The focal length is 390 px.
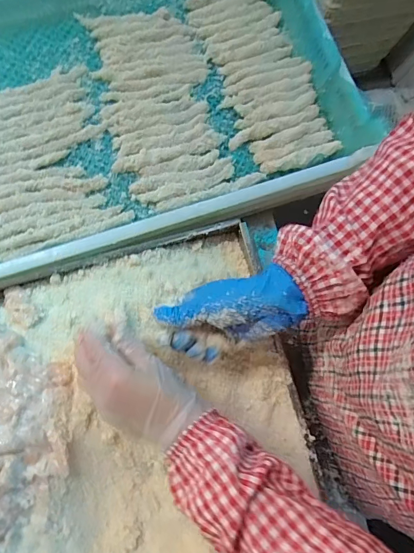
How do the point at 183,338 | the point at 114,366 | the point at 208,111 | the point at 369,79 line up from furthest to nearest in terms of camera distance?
the point at 369,79, the point at 208,111, the point at 183,338, the point at 114,366

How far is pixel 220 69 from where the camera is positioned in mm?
587

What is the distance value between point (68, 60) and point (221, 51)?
0.231 meters

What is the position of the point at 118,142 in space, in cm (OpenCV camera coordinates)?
(-12.3, -18.5, 52.3)

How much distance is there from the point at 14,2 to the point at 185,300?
1.760ft

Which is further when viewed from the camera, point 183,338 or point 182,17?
point 182,17

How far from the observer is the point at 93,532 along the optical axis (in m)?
0.420

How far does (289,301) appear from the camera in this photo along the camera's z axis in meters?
0.361

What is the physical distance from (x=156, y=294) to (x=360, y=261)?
226 millimetres

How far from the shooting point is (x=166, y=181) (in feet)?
1.680

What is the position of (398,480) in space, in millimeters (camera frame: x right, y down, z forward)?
(143, 155, 320)

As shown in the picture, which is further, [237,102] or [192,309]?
[237,102]

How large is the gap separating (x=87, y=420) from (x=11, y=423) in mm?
78

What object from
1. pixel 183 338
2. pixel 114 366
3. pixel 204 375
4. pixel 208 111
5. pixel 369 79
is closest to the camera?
pixel 114 366

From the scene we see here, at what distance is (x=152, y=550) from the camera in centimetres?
42.2

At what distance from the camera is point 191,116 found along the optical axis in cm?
54.6

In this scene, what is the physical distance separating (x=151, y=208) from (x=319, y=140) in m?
0.259

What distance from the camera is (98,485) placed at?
1.396 ft

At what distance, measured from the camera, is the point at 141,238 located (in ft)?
1.568

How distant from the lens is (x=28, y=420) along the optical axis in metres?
0.394

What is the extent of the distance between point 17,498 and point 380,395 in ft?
1.180

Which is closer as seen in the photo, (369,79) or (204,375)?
(204,375)

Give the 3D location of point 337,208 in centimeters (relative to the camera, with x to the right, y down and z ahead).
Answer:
(11.7, -6.3, 37.4)
